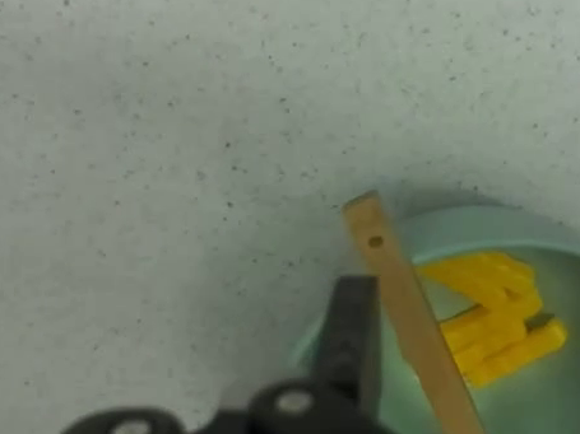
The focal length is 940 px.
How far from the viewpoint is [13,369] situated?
1.497ft

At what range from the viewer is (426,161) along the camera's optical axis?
0.404 metres

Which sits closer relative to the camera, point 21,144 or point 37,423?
point 21,144

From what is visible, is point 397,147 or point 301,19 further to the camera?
point 397,147

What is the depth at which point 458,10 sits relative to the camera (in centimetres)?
36.7

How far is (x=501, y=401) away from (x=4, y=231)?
0.788ft

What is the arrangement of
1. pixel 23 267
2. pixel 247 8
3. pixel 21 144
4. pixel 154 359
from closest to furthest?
pixel 247 8
pixel 21 144
pixel 23 267
pixel 154 359

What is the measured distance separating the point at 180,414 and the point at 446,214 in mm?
181

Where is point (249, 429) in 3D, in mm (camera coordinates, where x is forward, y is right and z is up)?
(115, -5, -25)

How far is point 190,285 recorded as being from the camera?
434mm

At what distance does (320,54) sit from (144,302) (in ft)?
0.468

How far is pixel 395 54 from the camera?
377 mm

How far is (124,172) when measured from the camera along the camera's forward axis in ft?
1.326

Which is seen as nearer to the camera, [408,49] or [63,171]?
[408,49]

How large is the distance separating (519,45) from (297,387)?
28.7 cm

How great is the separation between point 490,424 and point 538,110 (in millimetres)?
163

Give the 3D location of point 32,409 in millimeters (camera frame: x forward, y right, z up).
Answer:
(469, -118, -90)

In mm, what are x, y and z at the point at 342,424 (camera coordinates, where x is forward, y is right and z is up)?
(113, 6, -25)

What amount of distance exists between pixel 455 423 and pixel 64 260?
186 millimetres

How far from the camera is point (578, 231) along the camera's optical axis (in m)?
0.424

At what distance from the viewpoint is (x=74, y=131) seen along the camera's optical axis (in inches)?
15.52

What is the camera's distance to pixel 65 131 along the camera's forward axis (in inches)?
15.52

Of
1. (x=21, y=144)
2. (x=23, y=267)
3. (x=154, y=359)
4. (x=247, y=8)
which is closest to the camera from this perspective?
(x=247, y=8)
